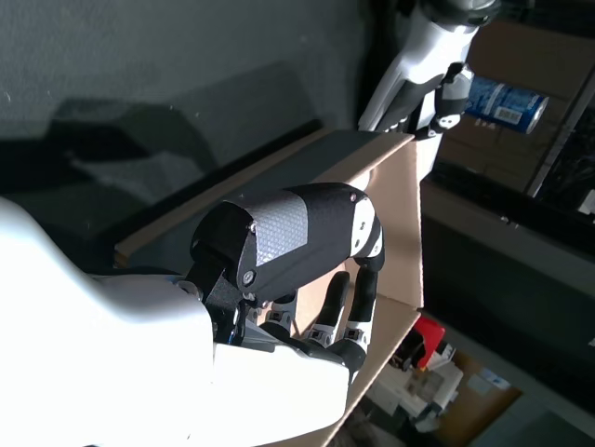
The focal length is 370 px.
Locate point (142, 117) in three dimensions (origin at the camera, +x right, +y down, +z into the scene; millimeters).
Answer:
(-81, -55, 187)

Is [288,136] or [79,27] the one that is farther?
[288,136]

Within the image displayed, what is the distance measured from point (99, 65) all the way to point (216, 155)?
0.283 ft

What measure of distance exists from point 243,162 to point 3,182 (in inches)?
5.43

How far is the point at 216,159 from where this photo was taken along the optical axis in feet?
0.779

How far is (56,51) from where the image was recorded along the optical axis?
147 millimetres

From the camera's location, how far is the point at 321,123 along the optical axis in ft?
1.017

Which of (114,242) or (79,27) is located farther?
(114,242)

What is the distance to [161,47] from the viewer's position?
178 millimetres

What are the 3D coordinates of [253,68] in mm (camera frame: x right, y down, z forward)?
(-29, -98, 228)

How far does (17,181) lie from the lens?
0.156 metres

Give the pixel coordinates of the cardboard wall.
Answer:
(390, 214)

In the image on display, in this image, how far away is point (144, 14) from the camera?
0.545ft

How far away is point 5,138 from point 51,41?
0.141 feet

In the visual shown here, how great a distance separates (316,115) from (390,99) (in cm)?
8.2

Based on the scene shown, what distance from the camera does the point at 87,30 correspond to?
152mm

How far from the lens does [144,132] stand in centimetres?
19.1

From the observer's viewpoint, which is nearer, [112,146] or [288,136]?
[112,146]
